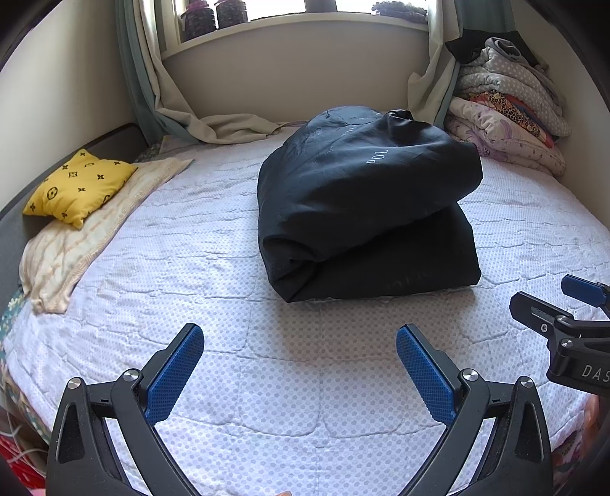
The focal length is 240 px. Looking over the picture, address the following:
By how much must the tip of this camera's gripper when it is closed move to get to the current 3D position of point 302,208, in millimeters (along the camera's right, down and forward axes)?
(5, -78, 64)

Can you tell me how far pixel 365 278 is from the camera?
0.719 ft

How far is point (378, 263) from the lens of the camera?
0.216 metres

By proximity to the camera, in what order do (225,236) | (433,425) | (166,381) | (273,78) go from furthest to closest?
(273,78) > (225,236) > (433,425) > (166,381)

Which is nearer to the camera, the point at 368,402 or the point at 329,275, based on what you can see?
the point at 368,402

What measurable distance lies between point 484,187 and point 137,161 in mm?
1316

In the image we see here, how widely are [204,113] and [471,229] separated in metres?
1.106

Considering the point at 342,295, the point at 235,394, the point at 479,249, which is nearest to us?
the point at 235,394

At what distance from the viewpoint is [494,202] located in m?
0.354

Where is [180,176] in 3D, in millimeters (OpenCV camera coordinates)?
(-367, -258, 635)

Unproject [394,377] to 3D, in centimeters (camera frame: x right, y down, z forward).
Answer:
(8.6, 10.5, 17.7)

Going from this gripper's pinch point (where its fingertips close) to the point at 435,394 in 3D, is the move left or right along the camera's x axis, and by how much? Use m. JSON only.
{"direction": "right", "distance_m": 0.053}

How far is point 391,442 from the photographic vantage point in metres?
0.134

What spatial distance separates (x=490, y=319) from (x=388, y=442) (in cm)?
16.8

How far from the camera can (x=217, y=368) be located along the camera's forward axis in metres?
0.200

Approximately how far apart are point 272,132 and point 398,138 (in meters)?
0.750

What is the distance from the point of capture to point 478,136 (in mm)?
541

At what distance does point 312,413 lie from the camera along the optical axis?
0.165 metres

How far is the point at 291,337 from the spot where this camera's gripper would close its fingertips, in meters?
0.102

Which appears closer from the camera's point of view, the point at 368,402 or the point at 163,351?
the point at 163,351

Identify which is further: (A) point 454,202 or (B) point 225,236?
(B) point 225,236

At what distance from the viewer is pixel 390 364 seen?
18.7 centimetres

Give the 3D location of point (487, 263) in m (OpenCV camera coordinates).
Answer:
(0.264, 0.006, 0.248)

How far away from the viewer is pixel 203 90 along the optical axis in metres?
0.791

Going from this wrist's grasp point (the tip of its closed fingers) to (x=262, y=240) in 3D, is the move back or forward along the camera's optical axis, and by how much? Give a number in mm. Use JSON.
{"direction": "forward", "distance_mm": 80}

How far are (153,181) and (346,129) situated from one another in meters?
0.606

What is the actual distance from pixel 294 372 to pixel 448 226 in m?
0.222
